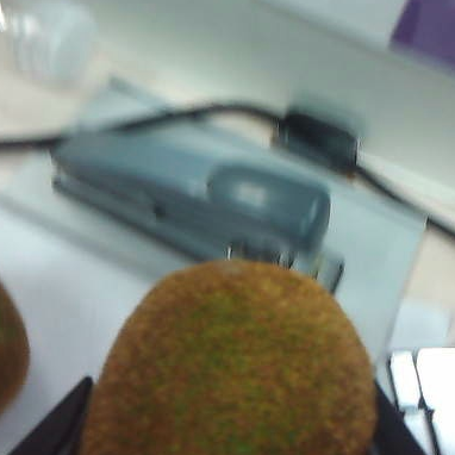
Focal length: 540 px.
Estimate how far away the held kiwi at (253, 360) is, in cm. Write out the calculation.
Physical span ~ 4.2 cm
Opposite edges: (106, 360), (369, 360)
Span in pixels = 369 - 106 = 263 px
Distance = focal length * physical span / span in pixels = 540 * 4.2 / 263 = 8.6 cm
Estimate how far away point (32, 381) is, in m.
0.204
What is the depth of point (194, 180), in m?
0.208
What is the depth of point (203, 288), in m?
0.089
